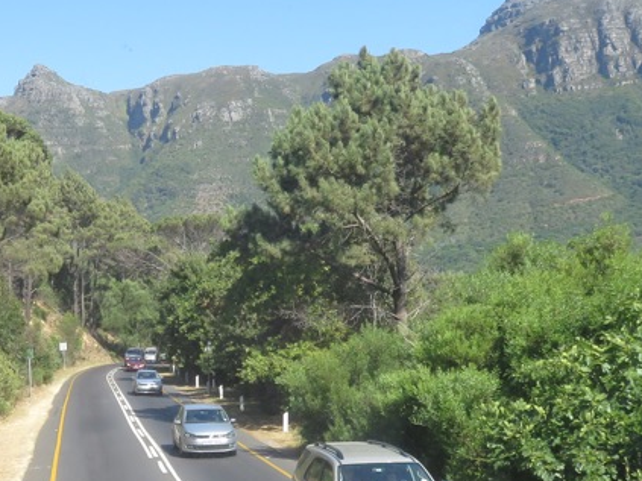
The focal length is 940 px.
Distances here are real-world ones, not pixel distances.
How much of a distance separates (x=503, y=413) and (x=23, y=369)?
42159mm

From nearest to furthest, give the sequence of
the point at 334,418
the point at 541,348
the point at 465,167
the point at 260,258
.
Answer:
the point at 541,348, the point at 334,418, the point at 465,167, the point at 260,258

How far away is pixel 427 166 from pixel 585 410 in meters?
19.3

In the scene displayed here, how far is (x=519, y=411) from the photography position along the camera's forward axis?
50.6 ft

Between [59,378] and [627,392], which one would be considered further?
[59,378]

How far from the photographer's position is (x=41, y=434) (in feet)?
105

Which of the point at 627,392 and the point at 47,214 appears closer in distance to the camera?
the point at 627,392

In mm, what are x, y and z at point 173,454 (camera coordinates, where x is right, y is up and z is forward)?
(-4307, -6316, 27199)

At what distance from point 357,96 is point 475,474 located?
816 inches

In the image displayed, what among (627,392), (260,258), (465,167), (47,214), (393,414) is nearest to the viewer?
(627,392)

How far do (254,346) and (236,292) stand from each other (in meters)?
2.86

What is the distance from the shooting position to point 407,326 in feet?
105

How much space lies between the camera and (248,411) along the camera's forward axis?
4399 cm

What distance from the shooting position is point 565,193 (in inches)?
3061

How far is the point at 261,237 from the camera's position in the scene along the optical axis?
3904 centimetres

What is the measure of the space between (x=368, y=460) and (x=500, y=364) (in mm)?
7012

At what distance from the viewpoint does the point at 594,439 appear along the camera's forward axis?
1374cm

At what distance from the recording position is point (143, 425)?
35341 millimetres

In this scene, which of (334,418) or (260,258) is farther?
(260,258)

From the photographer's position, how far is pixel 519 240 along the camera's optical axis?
27434 mm

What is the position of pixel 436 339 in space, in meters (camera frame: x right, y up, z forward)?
(2.38, -2.10, 20.40)

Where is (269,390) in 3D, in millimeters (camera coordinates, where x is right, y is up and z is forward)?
(-2357, -6875, 42940)

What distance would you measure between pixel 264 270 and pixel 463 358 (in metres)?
20.9
